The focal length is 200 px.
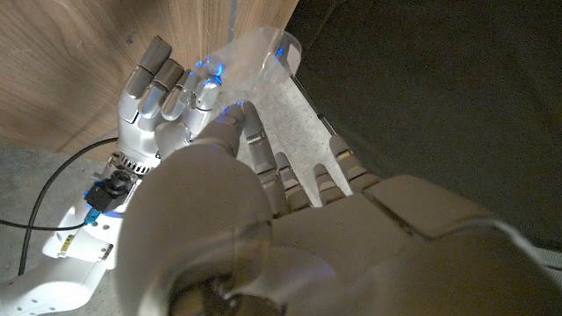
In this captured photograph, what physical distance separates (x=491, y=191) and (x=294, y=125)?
2.301ft

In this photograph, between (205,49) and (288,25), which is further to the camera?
(288,25)

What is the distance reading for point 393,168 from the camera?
28.69 inches

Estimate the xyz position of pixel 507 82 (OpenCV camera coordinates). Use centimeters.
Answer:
(42.4, -13.7, 36.0)

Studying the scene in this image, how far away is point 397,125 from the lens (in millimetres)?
604

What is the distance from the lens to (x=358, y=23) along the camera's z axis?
0.51 meters

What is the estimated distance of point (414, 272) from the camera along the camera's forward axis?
4.9 cm

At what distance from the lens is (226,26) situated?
479 millimetres

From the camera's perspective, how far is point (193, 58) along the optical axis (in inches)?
19.75

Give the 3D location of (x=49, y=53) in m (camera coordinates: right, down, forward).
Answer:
(-0.310, -0.138, 0.267)

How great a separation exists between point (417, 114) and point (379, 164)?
0.28m

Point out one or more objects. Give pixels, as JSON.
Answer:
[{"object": "clear protector", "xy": [255, 65]}]

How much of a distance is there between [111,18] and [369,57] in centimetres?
56.8

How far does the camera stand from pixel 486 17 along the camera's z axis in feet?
1.10

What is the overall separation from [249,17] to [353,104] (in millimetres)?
419

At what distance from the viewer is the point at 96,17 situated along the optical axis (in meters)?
0.27

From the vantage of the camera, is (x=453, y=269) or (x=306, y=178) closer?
(x=453, y=269)

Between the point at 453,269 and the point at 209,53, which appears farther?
the point at 209,53
